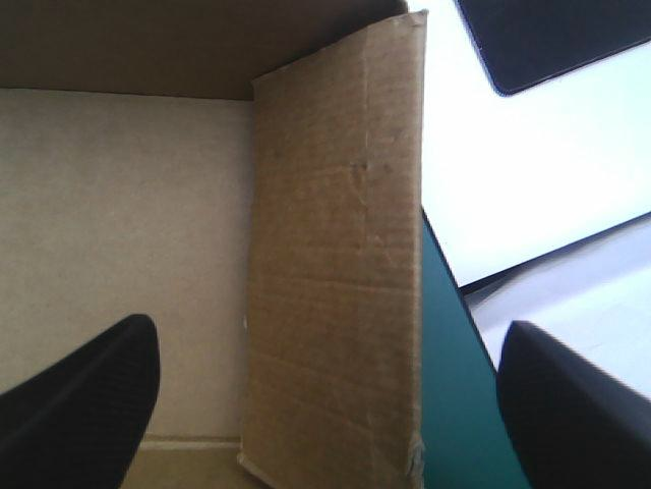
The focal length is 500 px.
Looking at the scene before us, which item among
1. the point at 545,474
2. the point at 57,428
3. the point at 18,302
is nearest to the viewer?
the point at 57,428

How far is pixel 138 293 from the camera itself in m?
0.248

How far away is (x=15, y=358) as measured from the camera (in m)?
0.250

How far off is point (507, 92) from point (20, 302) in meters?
0.274

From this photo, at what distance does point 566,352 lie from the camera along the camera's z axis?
0.102m

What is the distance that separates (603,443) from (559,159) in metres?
0.225

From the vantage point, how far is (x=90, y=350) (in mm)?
98

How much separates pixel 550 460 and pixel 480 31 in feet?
0.791

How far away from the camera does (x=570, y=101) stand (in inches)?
11.02

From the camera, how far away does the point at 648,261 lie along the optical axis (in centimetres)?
27.5

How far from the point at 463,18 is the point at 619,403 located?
0.805 feet

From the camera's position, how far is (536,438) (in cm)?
10.3

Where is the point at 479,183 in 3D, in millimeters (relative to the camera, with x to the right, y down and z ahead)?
(84, -20, 274)

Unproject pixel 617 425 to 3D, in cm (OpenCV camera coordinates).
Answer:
(4.5, 3.1, 7.8)

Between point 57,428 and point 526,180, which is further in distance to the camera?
point 526,180

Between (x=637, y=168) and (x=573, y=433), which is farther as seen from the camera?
(x=637, y=168)

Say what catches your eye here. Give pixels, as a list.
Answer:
- upright wall [336, 264]

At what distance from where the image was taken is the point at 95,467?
93mm
